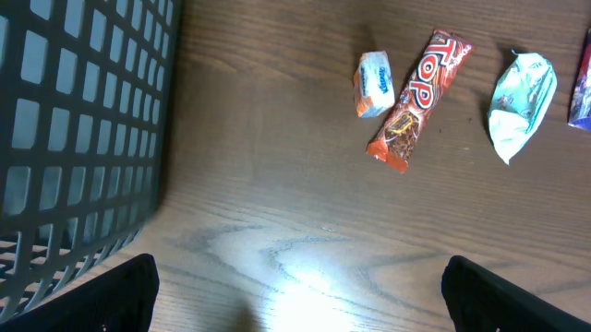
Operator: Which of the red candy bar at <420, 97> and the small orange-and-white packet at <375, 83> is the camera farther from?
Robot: The red candy bar.
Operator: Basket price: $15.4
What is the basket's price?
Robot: The basket's price is $15.4.
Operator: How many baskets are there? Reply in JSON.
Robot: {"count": 1}
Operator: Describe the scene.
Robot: Several small wrapped items, which look like sweets, lie on a brownish wood-grain surface. A dark plastic basket with a grid of openings stands on the left, and two black gripper fingers show at the bottom corners. A bright light reflects off the surface near the bottom.
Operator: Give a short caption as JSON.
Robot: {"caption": "Wrapped sweets on a wooden table beside a dark plastic basket"}
